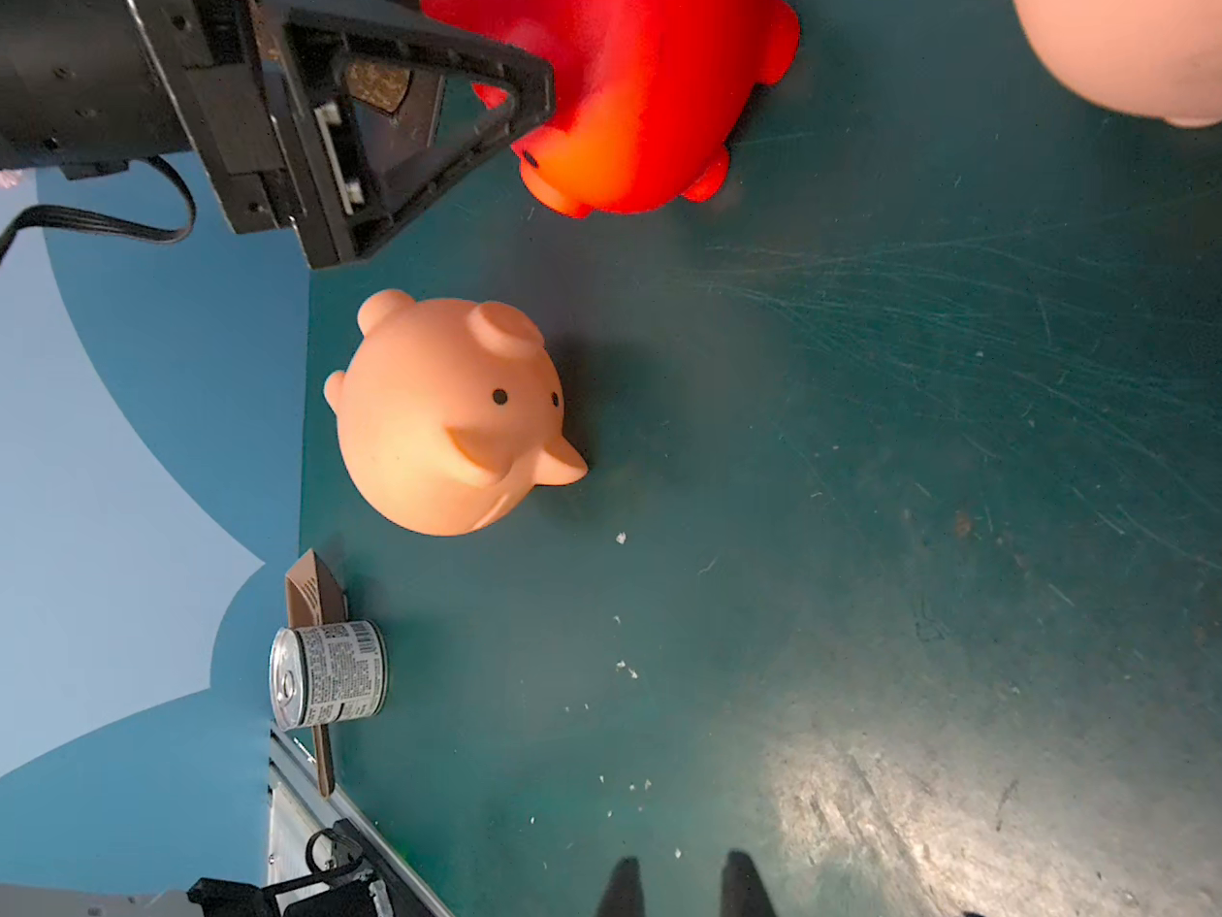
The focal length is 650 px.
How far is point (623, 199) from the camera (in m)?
0.264
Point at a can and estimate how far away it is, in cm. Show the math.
Pixel: (327, 658)
Edge pixels: (269, 681), (385, 667)
Size in pixels = √((385 − 269)² + (681 − 667)²) = 117 px
Actual size ≈ 9.2 cm
Depth = focal length × actual size / size in pixels = 650 × 9.2 / 117 = 51.1 cm
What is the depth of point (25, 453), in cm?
55.7
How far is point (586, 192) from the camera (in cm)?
26.4
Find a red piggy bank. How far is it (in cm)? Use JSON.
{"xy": [657, 55], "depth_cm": 22.7}
